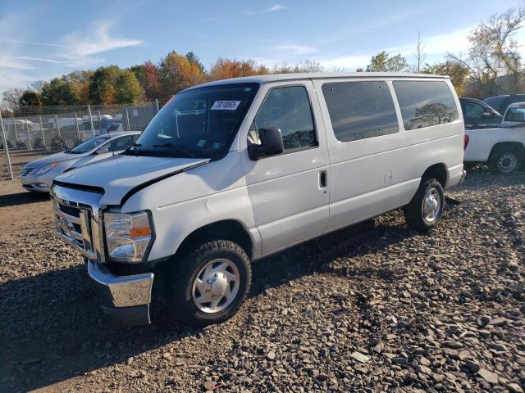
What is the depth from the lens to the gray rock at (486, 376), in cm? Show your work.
Edges: (477, 372), (499, 380)
Physical span across the view: about 15.9 cm
Apparent span = sqrt((499 - 477)^2 + (380 - 372)^2) = 23 px
Focal length: about 400 px
Depth = focal length * physical span / apparent span = 400 * 15.9 / 23 = 276.5 cm
